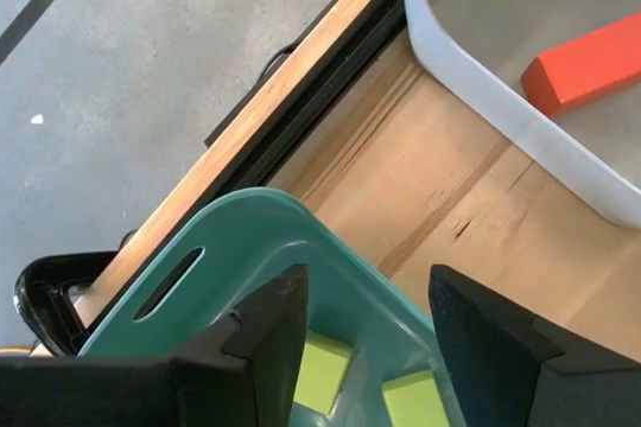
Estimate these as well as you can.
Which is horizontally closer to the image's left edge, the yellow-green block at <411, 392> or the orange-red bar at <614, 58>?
the yellow-green block
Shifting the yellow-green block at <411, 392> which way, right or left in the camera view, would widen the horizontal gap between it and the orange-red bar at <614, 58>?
left
